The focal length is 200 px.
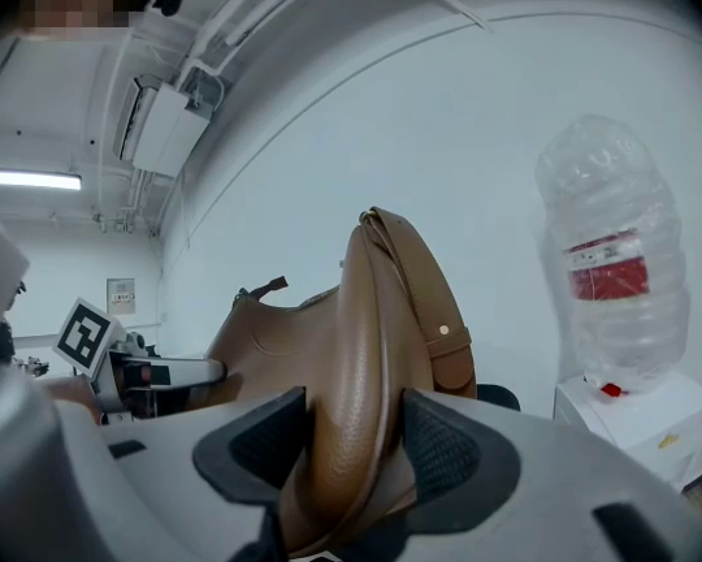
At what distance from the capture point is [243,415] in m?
0.058

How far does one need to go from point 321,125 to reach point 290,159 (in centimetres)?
21.5

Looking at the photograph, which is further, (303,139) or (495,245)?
(303,139)

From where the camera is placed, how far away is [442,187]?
513 mm

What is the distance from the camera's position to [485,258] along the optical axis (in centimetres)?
45.3

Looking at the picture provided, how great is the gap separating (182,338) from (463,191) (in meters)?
2.842

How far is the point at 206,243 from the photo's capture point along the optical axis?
4.510ft

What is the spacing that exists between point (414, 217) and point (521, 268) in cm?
32.5

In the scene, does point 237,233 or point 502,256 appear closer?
point 502,256

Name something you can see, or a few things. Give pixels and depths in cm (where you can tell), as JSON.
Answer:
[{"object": "strap", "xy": [434, 311]}, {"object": "brown leather", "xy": [356, 433], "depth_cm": 7.3}]

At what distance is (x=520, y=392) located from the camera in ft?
1.229

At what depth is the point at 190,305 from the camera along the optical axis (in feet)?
5.295

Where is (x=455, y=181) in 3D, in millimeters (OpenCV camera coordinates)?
(295, -286, 492)

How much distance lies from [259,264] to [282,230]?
0.231m

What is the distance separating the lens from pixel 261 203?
95.6 cm

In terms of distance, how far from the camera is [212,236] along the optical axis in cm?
130.0

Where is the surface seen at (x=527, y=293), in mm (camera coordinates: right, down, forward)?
(442, 24, 395)

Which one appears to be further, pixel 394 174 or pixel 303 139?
pixel 303 139
